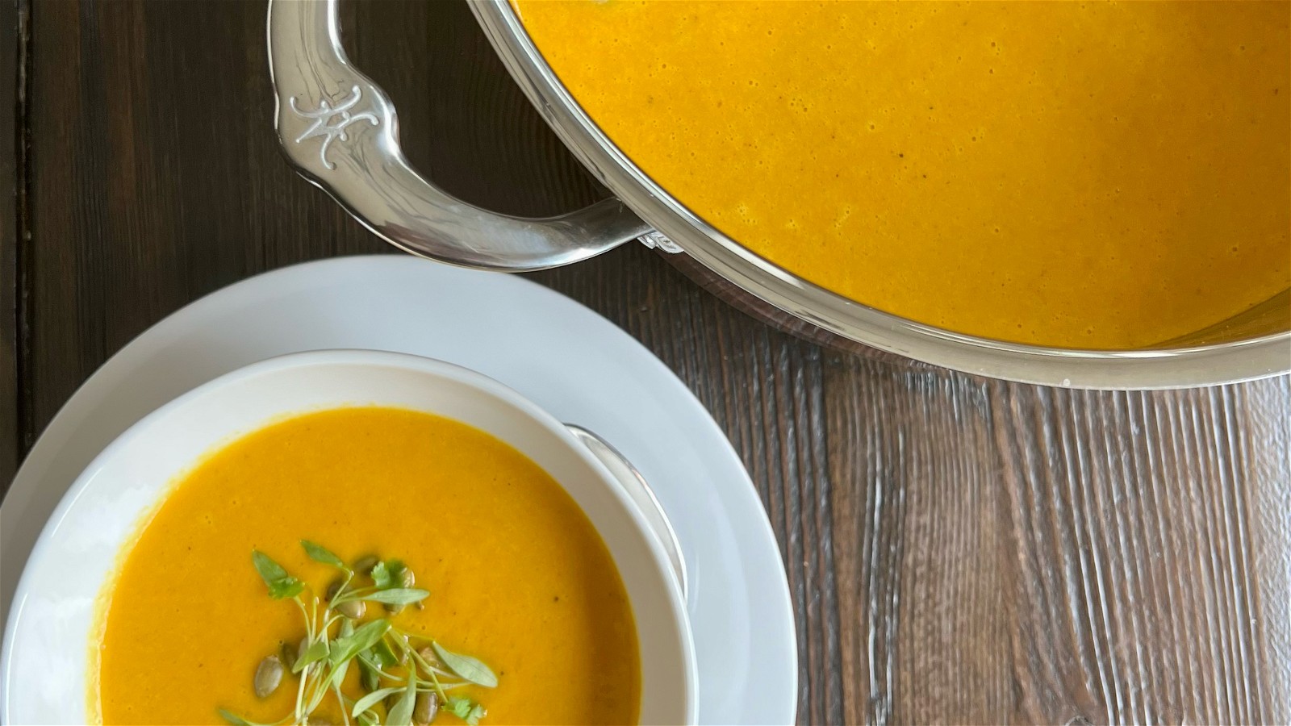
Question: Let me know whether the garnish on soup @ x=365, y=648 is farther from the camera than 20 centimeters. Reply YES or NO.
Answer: YES.

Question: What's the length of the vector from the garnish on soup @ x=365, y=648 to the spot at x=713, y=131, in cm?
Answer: 14.5

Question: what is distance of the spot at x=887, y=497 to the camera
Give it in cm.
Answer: 35.3

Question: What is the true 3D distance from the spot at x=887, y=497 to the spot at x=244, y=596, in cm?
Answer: 16.1

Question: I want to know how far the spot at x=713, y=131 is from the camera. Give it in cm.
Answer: 32.7

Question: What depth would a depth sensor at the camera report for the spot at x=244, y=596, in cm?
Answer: 31.4

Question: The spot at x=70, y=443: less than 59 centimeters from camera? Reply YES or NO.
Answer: YES.

